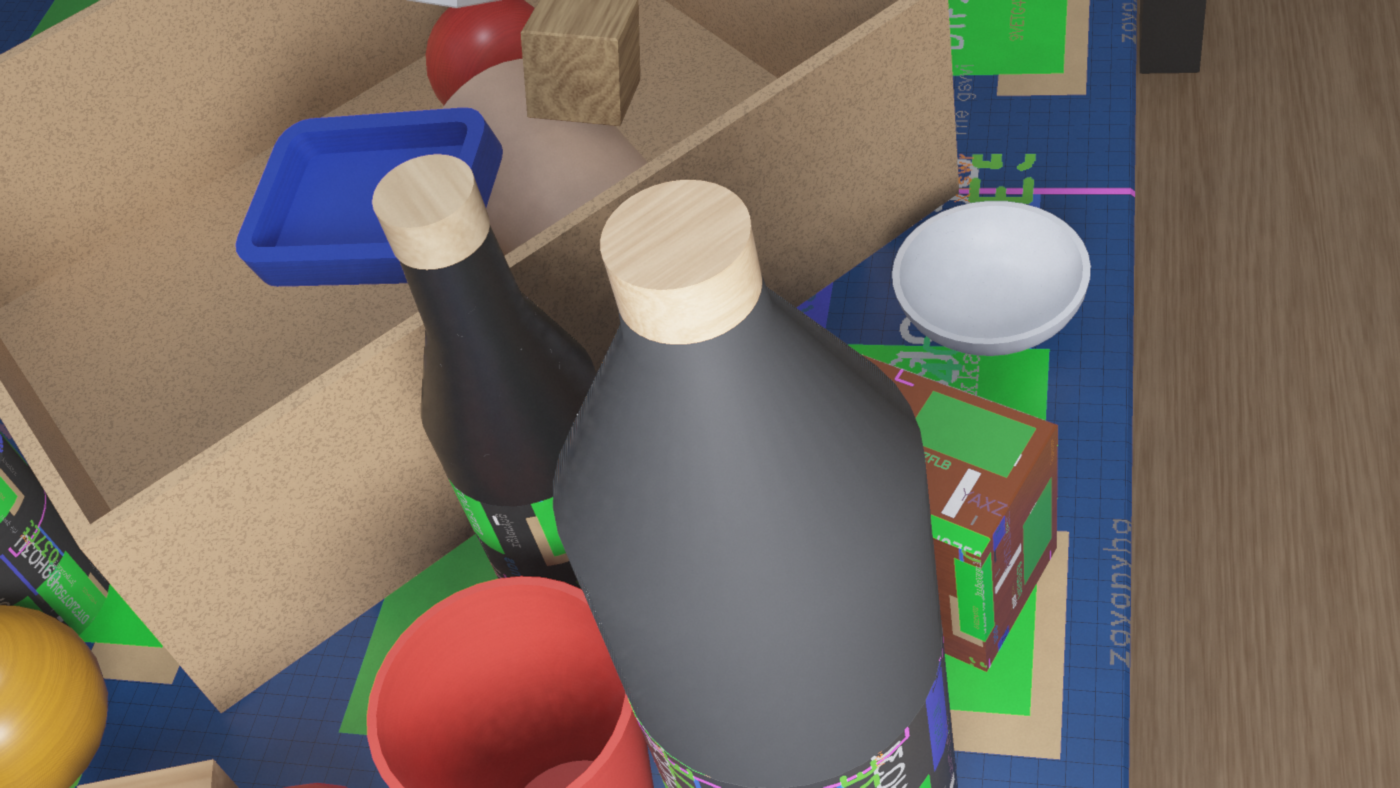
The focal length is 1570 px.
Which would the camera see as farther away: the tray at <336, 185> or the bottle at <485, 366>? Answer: The tray
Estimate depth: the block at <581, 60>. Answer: 66.1 cm
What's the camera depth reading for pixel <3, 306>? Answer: 79.9 cm
